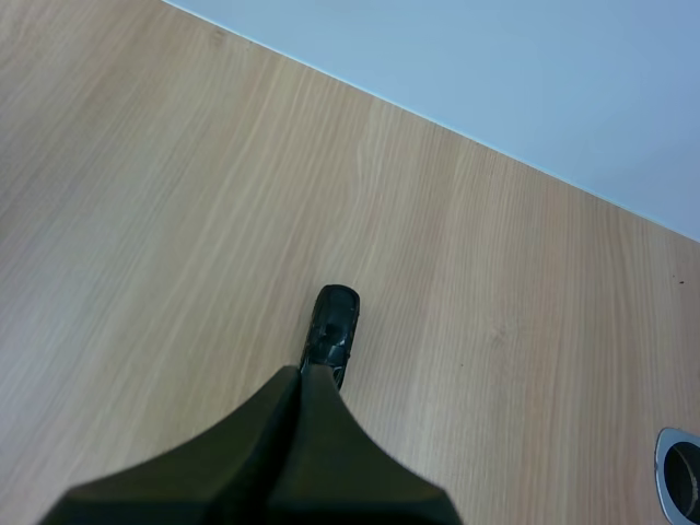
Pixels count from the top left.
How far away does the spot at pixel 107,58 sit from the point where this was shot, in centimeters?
30
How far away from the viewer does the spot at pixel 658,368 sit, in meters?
0.34
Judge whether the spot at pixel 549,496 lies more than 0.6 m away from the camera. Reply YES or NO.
NO
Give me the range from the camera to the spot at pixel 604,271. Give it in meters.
0.36
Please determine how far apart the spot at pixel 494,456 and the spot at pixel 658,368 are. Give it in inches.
7
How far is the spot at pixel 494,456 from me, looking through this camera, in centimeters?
28
